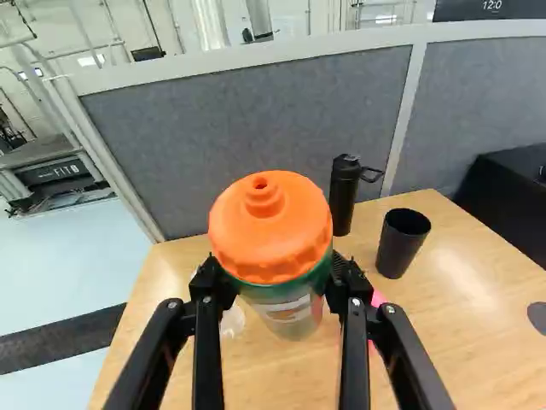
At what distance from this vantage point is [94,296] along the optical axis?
1.313 meters

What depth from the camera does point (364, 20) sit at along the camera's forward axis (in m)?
4.636

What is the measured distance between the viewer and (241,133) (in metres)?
0.560

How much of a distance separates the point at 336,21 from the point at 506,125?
19.559 feet

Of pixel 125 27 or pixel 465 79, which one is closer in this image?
pixel 465 79

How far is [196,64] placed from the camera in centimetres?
44.7

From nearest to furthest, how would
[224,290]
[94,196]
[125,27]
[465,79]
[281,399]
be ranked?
[224,290]
[281,399]
[465,79]
[94,196]
[125,27]

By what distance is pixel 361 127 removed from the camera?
24.20 inches

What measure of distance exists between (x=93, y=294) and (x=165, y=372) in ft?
5.840

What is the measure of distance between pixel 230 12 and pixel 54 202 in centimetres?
460.2

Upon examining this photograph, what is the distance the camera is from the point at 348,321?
0.111 metres

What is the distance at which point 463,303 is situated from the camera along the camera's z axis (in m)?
0.440

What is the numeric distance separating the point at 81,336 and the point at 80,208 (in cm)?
173.2

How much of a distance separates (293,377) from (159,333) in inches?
14.82

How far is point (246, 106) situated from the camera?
1.711 ft

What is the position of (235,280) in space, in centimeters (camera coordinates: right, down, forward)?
(-2.2, 3.3, 9.9)

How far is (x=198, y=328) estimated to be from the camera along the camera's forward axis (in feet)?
0.343

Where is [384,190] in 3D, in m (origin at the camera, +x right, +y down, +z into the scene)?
(0.398, -0.085, 0.776)

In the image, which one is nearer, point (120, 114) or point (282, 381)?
point (282, 381)

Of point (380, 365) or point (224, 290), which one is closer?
point (224, 290)

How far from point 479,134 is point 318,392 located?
94.5 centimetres

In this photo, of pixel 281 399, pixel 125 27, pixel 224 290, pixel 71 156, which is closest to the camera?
pixel 224 290

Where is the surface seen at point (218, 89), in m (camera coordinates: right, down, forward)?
(-0.149, -0.298, 0.487)
